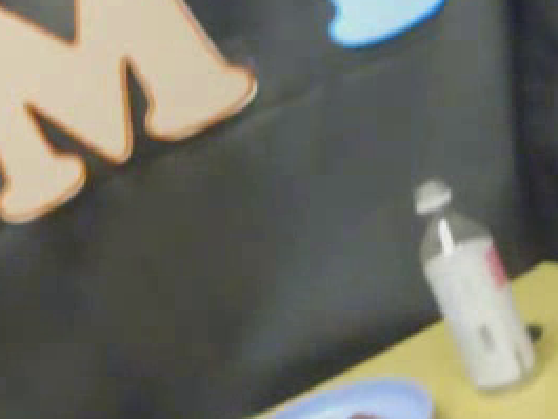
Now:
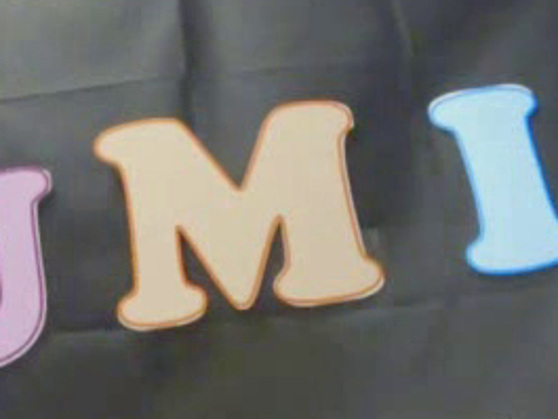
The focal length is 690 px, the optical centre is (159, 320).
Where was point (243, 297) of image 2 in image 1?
[119, 149]
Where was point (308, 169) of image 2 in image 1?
[137, 2]
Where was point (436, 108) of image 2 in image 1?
out of view
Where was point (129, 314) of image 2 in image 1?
[12, 209]
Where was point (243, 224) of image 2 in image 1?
[91, 77]
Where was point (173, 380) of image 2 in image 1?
[85, 256]
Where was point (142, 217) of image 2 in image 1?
out of view
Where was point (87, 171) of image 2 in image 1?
out of view
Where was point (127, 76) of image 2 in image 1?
out of view
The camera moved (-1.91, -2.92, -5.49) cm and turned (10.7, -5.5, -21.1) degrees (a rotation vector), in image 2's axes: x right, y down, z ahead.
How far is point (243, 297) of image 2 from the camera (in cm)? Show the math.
In image 1: (119, 149)
Lens distortion: too large to triangulate
Estimated depth ≈ 89.2 cm
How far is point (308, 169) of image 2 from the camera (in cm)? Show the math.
In image 1: (137, 2)
Lens distortion: too large to triangulate
Estimated depth ≈ 89.4 cm
